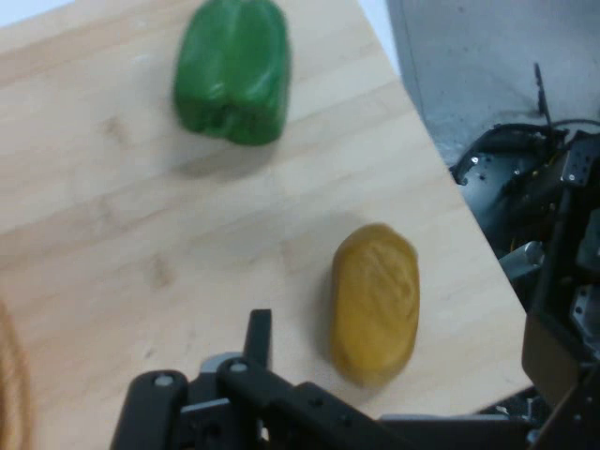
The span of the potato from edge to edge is 0.046 m.
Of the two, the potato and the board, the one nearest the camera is the potato.
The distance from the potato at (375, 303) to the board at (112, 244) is 0.166 m.
